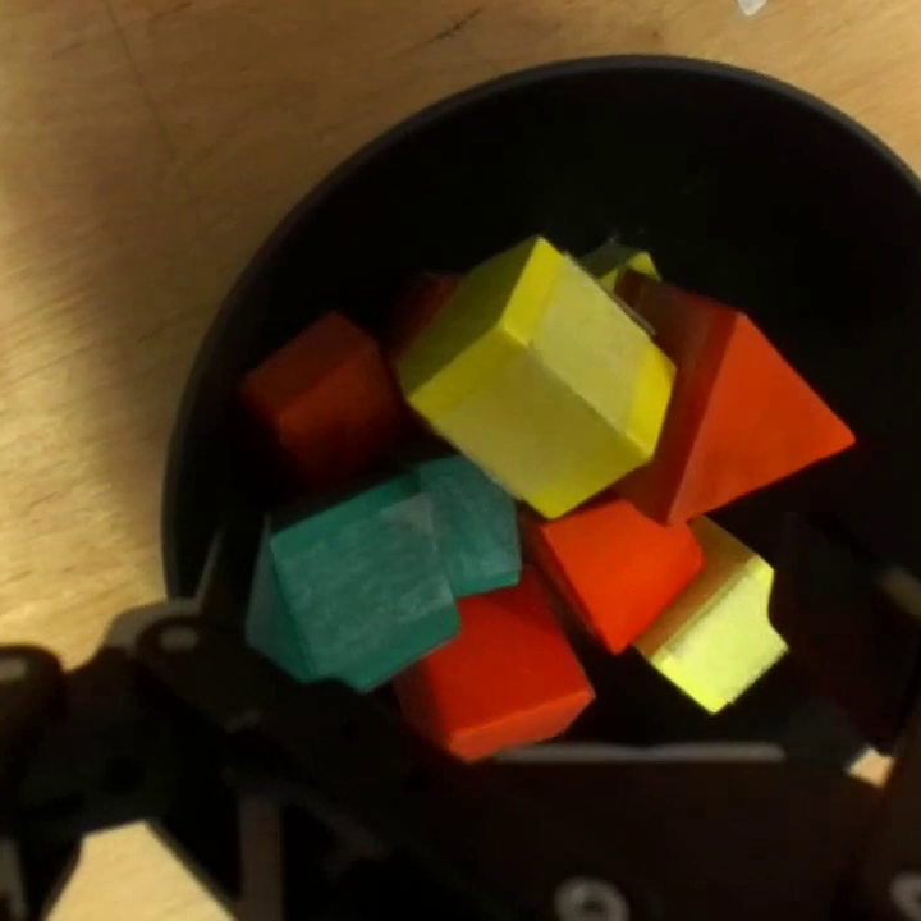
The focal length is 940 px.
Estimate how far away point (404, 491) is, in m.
0.18
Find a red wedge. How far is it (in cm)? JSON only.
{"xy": [742, 429], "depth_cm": 17.5}
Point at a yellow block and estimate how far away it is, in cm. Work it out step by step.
Position in the image: (536, 383)
Endpoints: (474, 462), (615, 298)
Apparent span = √((615 − 474)² + (462 − 298)²) = 216 px
Actual span ≈ 4.0 cm
Distance from the camera = focal length × actual span / apparent span = 940 × 4.0 / 216 = 17.4 cm
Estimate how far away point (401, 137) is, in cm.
15.8
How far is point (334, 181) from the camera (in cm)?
15.6
